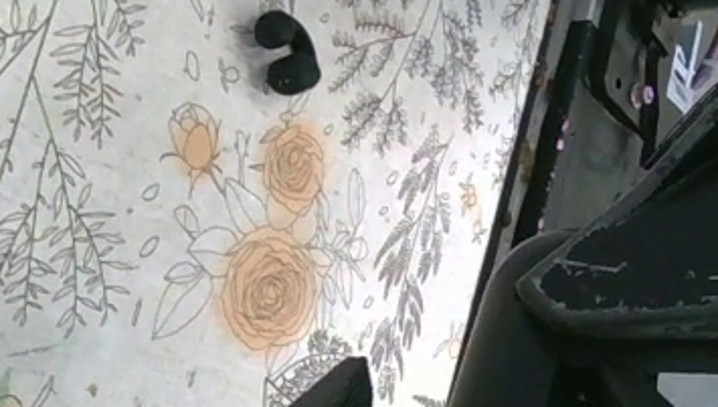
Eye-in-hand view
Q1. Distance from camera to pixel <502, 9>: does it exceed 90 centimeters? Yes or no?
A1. No

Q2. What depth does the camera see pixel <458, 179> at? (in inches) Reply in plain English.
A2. Pixel <458, 179> appears at a camera distance of 14.3 inches.

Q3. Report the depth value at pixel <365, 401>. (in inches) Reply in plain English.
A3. Pixel <365, 401> has a depth from the camera of 5.0 inches.

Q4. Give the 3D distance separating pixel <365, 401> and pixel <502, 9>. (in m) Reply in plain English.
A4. Taking depth into account, pixel <365, 401> and pixel <502, 9> are 0.284 meters apart.

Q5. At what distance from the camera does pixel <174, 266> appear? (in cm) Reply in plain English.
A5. The distance between the lens and pixel <174, 266> is 26.8 centimeters.

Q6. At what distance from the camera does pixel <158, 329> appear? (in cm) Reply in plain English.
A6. Measured from the camera, pixel <158, 329> is 26.4 centimeters away.

